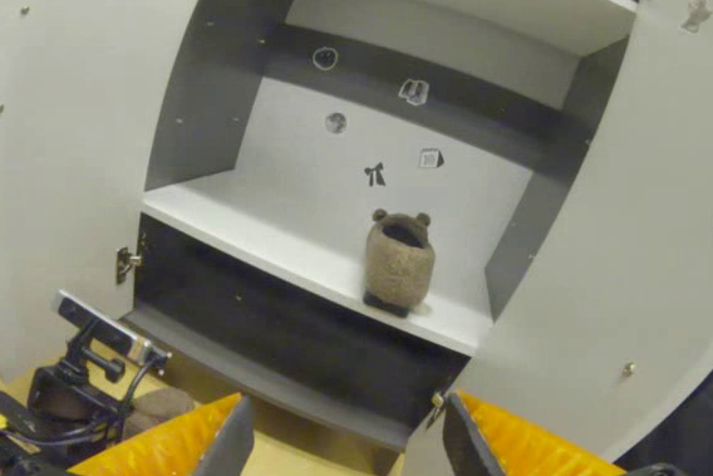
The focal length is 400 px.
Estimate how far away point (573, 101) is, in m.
0.483
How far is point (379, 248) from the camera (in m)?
0.421
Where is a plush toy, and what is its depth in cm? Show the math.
Location: (399, 254)
Opposite edges: (366, 260), (433, 266)
Size in the image = sqrt((433 - 366)^2 + (266 - 260)^2) = 67 px
True size ≈ 7.1 cm
Distance = focal length * true size / size in the image = 400 * 7.1 / 67 = 42.4 cm
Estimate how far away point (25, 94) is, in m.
0.231
